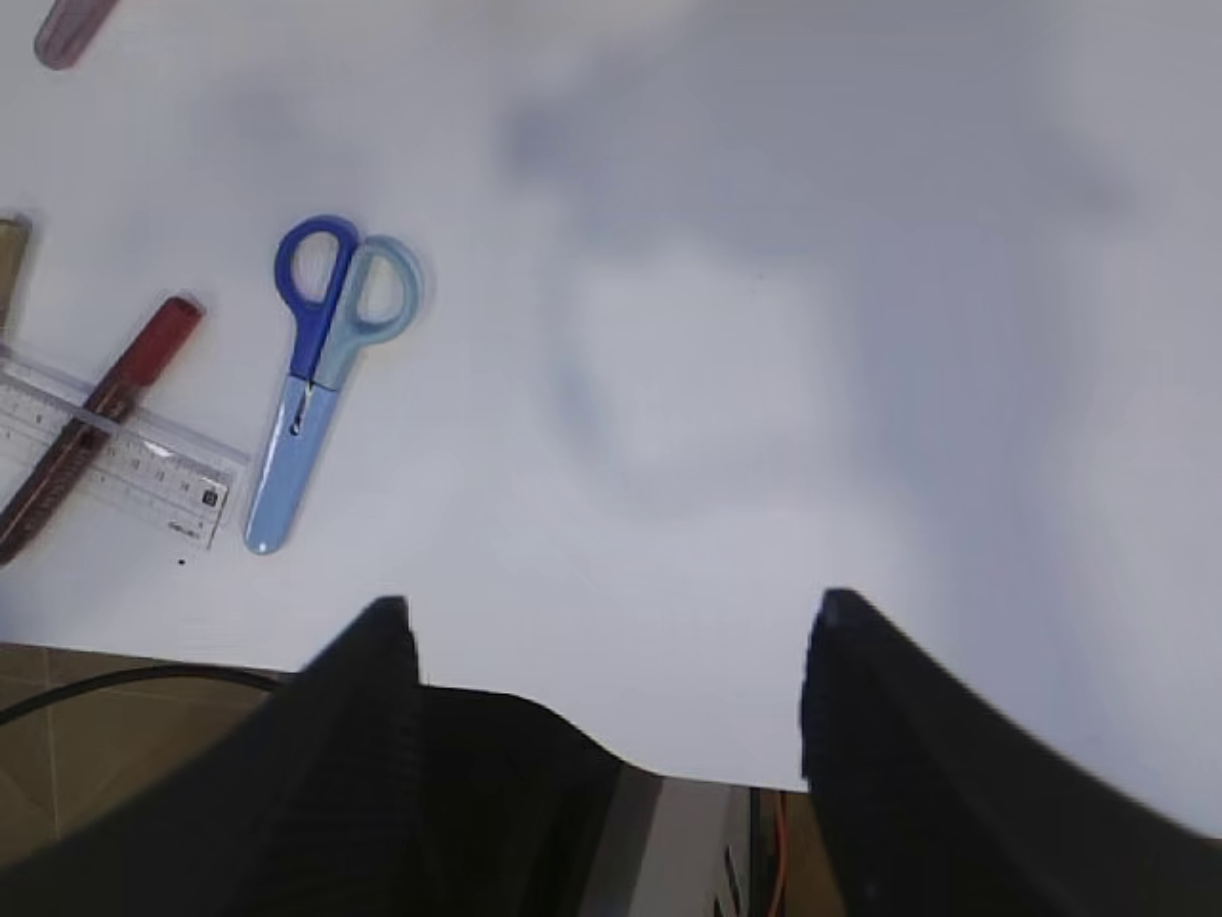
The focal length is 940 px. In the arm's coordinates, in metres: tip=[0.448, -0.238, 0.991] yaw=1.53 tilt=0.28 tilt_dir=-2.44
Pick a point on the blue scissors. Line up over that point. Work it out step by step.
Blue scissors: pixel (316, 373)
Spot straight below the gripper: (706, 370)
Gap right in the image: about -0.134 m
Gap up in the image: about -0.003 m
Image right, in the arm's axes = (cos(yaw), sin(yaw)) = (cos(1.53), sin(1.53)) = (0.041, 0.999)
Image up, in the arm's axes = (-sin(yaw), cos(yaw)) = (-0.999, 0.041)
Move = gap right * image right + gap up * image up = -0.134 * (0.041, 0.999) + (-0.003) * (-0.999, 0.041) = (-0.002, -0.134) m
Target = tip + move = (0.448, -0.238) + (-0.002, -0.134) = (0.446, -0.372) m
Distance to move = sqrt((-0.002)^2 + (-0.134)^2) = 0.134 m
Already lined up (within 0.02 m)? 0.134 >= 0.02, so no
